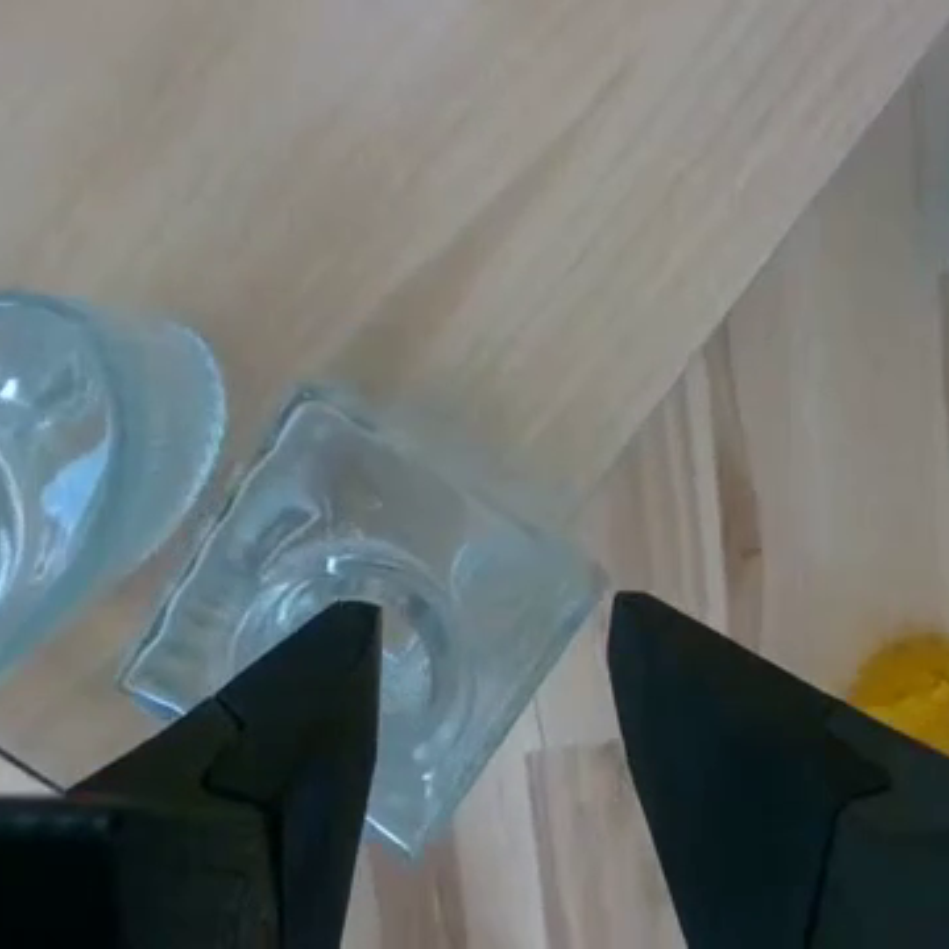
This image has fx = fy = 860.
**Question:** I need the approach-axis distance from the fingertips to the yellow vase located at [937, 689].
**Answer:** 180 millimetres

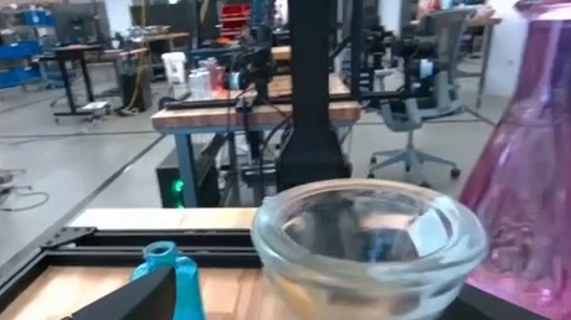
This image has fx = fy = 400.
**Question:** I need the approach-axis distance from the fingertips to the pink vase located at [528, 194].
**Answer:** 63 millimetres

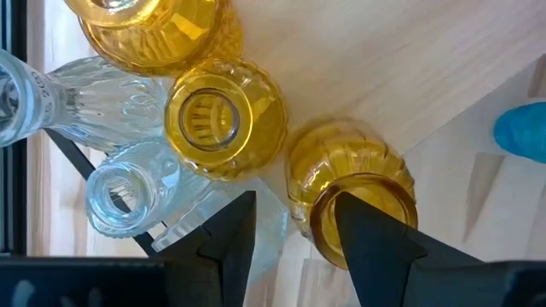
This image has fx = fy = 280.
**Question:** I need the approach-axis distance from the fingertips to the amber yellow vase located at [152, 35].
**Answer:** 24 millimetres

